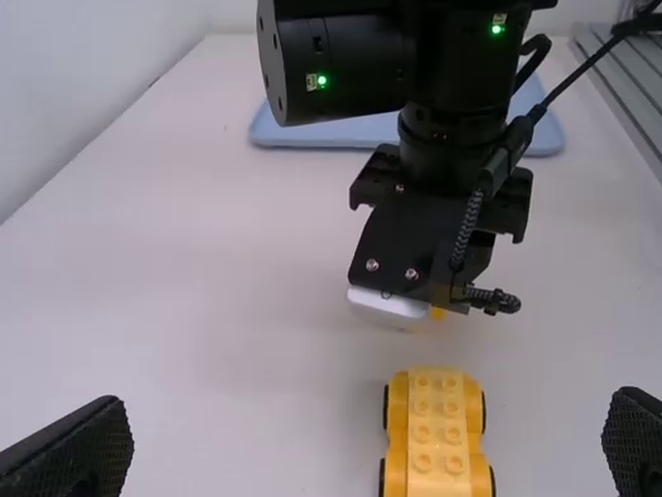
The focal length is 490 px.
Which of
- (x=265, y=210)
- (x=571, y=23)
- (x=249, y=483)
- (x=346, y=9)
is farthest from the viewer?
(x=571, y=23)

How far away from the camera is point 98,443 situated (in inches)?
3.45

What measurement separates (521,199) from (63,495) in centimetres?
25.8

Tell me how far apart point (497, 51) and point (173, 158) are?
1.507 ft

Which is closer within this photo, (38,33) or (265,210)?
(265,210)

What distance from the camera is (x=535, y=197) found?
49.0 cm

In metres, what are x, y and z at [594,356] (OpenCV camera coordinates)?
(0.188, 0.077, 0.338)

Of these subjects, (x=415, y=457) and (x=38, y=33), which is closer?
(x=415, y=457)

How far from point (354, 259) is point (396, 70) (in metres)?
0.091

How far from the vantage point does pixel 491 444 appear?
296mm

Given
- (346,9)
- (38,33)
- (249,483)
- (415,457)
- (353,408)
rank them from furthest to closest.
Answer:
(38,33) > (353,408) > (249,483) > (415,457) > (346,9)

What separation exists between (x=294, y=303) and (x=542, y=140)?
1.177 feet

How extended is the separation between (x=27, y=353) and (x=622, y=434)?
15.94 inches

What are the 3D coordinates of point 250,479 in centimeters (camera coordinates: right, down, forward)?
(-4.7, 13.5, 29.2)

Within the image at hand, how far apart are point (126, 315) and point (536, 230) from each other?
0.364 metres

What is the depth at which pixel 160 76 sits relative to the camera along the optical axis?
82.5 cm

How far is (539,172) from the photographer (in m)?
0.523

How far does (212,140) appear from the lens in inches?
24.46

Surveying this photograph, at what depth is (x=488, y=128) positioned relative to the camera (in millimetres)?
241

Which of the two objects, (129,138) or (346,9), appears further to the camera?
(129,138)

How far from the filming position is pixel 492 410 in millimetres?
313

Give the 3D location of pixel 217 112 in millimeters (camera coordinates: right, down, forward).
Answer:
(-154, -185, 680)

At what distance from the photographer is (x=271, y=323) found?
384 millimetres
